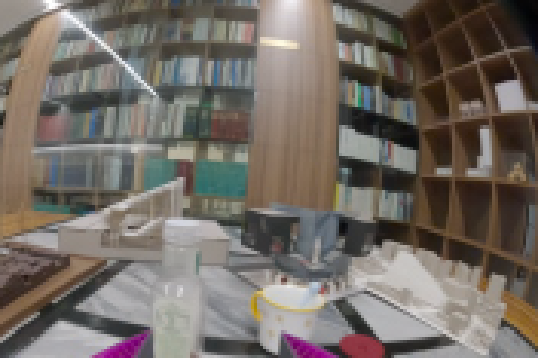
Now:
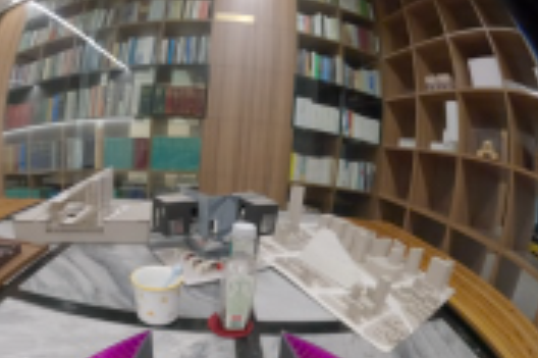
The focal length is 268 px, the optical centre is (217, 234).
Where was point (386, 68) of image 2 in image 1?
[420, 97]
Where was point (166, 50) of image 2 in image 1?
[212, 72]
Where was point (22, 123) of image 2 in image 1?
[56, 137]
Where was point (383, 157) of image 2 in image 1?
[420, 187]
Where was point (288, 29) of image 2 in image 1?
[330, 56]
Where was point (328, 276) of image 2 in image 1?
[417, 297]
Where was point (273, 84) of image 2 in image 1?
[318, 111]
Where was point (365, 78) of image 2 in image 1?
[402, 107]
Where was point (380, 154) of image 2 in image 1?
[417, 184]
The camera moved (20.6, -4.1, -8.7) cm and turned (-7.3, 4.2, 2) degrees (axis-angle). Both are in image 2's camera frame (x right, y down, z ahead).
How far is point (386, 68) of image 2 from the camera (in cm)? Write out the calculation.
Match in image 1: (420, 97)
Lens distortion: too large to triangulate
Depth by eye ≈ 184.8 cm
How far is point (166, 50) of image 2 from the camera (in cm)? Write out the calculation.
Match in image 1: (212, 72)
Lens distortion: too large to triangulate
Depth by eye ≈ 191.7 cm
